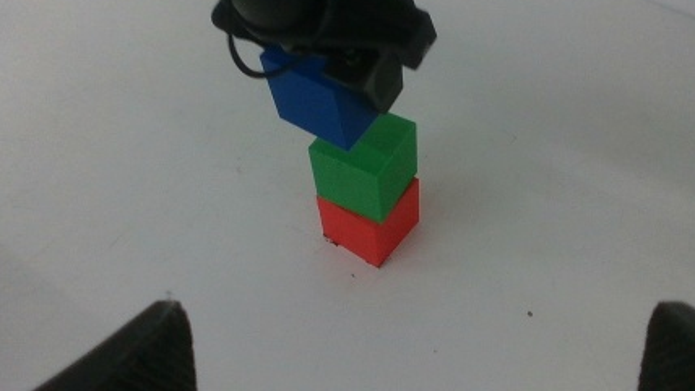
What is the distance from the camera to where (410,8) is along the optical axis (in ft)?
1.04

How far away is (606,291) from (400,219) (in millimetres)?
147

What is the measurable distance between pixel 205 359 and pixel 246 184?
5.51 inches

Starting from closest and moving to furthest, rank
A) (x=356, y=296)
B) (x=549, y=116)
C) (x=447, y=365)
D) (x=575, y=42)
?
(x=447, y=365) → (x=356, y=296) → (x=549, y=116) → (x=575, y=42)

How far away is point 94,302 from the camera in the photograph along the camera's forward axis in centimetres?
52.3

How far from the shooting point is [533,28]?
64.1cm

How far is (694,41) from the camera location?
62.0cm

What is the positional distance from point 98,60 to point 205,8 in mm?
107

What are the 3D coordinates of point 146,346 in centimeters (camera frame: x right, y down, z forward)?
(-2.7, 2.0, 10.0)

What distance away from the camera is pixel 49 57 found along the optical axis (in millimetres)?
667

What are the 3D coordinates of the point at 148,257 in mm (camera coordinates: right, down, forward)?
(-143, 44, 539)

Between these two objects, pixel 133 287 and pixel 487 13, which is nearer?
pixel 133 287

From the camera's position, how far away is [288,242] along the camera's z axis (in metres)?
0.54

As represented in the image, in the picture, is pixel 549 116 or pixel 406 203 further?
pixel 549 116

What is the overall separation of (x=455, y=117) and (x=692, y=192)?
7.33 inches

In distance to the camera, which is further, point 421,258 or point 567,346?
point 421,258

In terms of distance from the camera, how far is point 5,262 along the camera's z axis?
549 mm

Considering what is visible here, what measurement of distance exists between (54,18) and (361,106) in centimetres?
43.1

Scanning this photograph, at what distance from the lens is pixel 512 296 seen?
496 millimetres

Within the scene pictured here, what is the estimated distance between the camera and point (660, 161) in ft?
1.81

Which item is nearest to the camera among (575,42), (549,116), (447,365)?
(447,365)

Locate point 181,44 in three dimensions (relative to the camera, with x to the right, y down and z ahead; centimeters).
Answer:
(-14.9, -13.6, 66.2)

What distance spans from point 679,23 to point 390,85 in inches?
15.16
